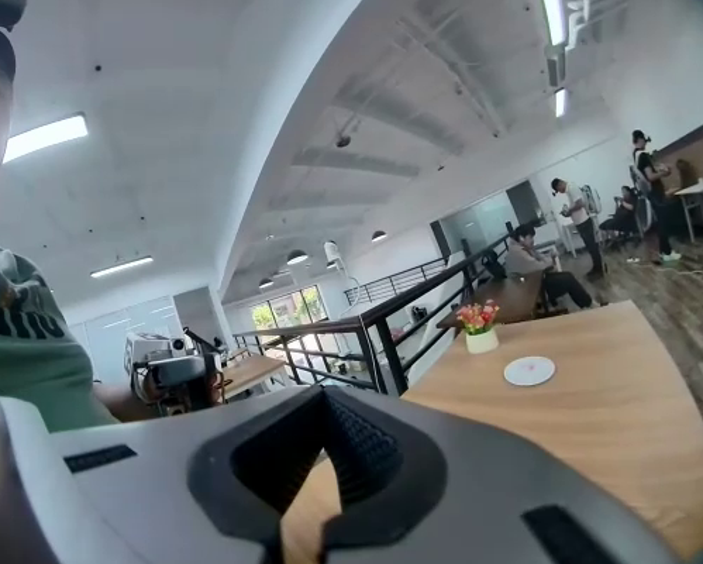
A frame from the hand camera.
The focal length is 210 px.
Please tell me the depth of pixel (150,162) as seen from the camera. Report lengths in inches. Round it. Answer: Roughly 78 inches
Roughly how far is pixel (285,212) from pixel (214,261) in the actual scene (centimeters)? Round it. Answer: Roughly 214 centimeters
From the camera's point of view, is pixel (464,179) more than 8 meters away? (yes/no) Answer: No
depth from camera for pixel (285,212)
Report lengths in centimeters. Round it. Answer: Roughly 505 centimeters
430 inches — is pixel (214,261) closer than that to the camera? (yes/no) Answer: Yes
